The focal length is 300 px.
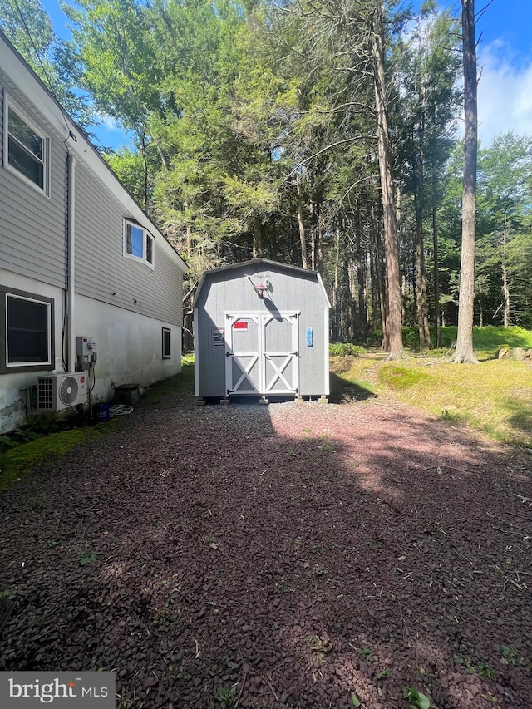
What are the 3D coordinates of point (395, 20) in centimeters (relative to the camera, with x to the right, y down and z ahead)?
(461, -1192, 1080)

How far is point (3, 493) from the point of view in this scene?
295cm

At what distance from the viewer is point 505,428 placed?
511cm

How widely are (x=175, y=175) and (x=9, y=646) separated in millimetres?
17311

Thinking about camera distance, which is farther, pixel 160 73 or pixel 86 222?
pixel 160 73

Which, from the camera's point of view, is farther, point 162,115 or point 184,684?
point 162,115

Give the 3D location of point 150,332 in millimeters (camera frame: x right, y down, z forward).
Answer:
(-3727, -700, 9797)

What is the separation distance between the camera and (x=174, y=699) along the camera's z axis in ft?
4.19

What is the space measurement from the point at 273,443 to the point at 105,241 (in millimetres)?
5965

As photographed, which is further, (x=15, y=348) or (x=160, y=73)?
(x=160, y=73)

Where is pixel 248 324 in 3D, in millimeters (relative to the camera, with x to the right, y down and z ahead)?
(-409, -718, 7258)

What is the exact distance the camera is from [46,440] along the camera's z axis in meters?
4.35

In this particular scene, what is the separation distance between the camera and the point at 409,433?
5109mm

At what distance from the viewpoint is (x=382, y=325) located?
54.2ft

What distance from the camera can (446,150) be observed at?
51.3 feet

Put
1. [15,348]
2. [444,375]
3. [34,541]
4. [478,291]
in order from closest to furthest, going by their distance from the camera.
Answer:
[34,541]
[15,348]
[444,375]
[478,291]

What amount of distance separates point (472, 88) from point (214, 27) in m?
15.9

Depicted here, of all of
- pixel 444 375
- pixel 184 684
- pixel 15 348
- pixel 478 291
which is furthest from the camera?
pixel 478 291

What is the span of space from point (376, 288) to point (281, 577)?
70.0 ft

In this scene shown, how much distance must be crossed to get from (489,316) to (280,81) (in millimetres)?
26480

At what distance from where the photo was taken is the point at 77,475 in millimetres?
3418

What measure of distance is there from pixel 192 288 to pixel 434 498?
14259 mm

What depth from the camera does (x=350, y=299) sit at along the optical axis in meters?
25.1
